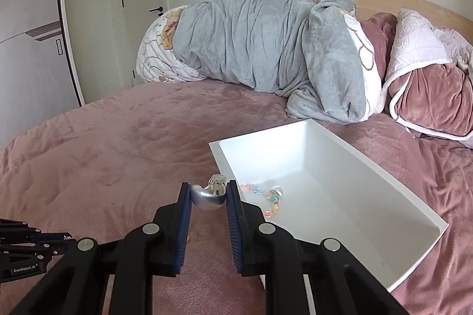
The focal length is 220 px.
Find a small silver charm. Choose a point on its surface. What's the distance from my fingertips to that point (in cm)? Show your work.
Where the fingertips would meet: at (211, 192), depth ~ 12.9 cm
Small silver charm: at (208, 199), depth ~ 11.0 cm
Ahead = object depth - fingertip depth = 11.0 - 12.9 = -1.9 cm
Right of the fingertips ~ -0.1 cm
Down from the fingertips ~ -0.1 cm
Distance = sqrt(ahead**2 + right**2 + down**2) = sqrt((-1.9)**2 + (-0.1)**2 + (-0.1)**2) = 1.9 cm
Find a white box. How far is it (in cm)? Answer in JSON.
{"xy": [338, 194], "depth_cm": 26.9}
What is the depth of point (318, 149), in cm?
31.4
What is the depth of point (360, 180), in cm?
21.6
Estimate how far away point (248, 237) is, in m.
0.073
